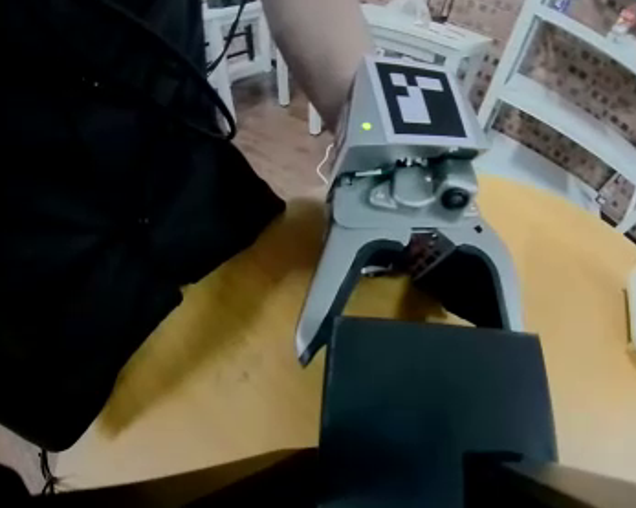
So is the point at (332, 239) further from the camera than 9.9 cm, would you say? yes
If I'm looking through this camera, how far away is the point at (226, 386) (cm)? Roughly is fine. About 20 cm from the camera.
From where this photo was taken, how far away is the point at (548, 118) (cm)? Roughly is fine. Looks like 99 cm.
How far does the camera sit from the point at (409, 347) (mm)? The camera is 105 mm from the point at (409, 347).
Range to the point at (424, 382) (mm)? It's 95 mm away.
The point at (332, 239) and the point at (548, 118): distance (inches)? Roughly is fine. 59 in or so.
